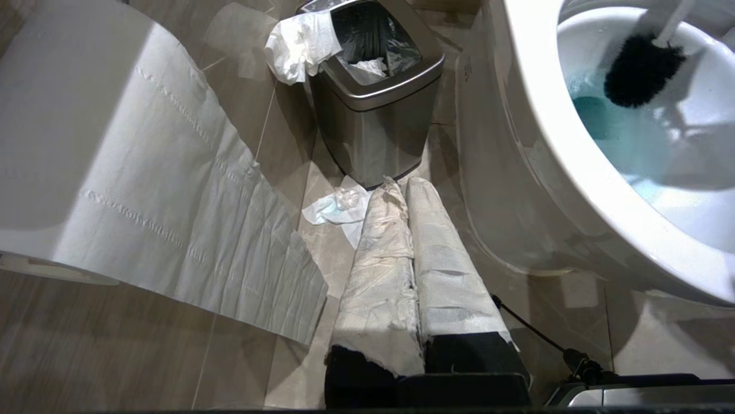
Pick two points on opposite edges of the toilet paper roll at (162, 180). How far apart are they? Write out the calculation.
Actual size ≈ 10.5 cm
Endpoints: (131, 284), (197, 66)
Size in the image = √((197 - 131)² + (284 - 66)²) = 228 px
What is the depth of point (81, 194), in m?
0.136
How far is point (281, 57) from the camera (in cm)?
54.3
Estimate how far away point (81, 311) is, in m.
0.247
